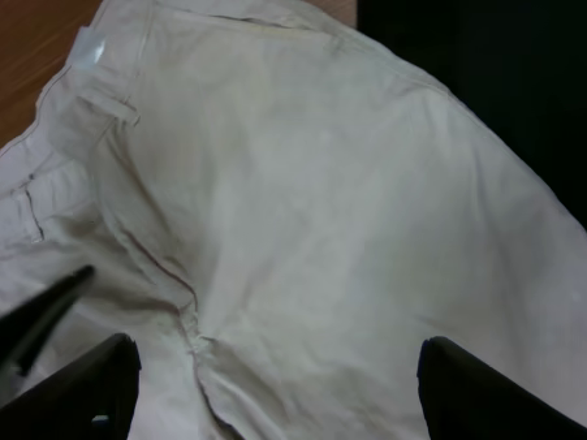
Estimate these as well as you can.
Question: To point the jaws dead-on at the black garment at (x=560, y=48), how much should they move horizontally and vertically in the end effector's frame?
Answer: 16.0cm right, 5.3cm up

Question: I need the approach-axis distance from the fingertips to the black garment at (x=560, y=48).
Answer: 18.2cm

